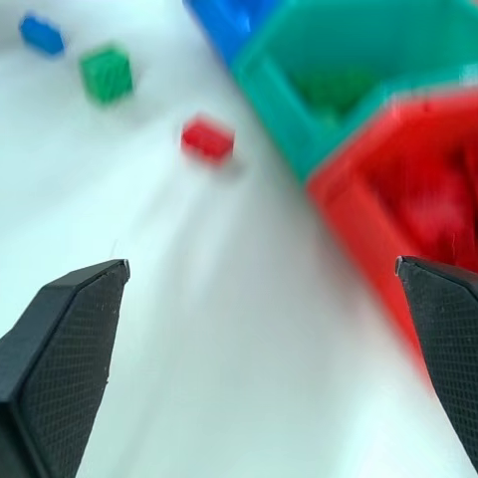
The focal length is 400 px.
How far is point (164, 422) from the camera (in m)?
0.174
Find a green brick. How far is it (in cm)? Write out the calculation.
Location: (105, 67)
Endpoints: (82, 81), (130, 69)
Span in the image = sqrt((130 - 82)^2 + (81 - 69)^2) = 49 px
True span: about 3.5 cm
Depth = focal length * true span / span in the image = 400 * 3.5 / 49 = 28.6 cm
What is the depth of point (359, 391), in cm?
19.0
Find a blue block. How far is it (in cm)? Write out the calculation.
Location: (40, 35)
Endpoints: (36, 48), (48, 24)
Span in the image = sqrt((48 - 36)^2 + (48 - 24)^2) = 27 px
True span: about 2.1 cm
Depth = focal length * true span / span in the image = 400 * 2.1 / 27 = 31.1 cm
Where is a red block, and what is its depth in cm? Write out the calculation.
Location: (208, 139)
Endpoints: (184, 128), (231, 152)
Span in the image = sqrt((231 - 184)^2 + (152 - 128)^2) = 53 px
True span: about 3.6 cm
Depth = focal length * true span / span in the image = 400 * 3.6 / 53 = 27.2 cm
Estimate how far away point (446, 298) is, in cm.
8.1
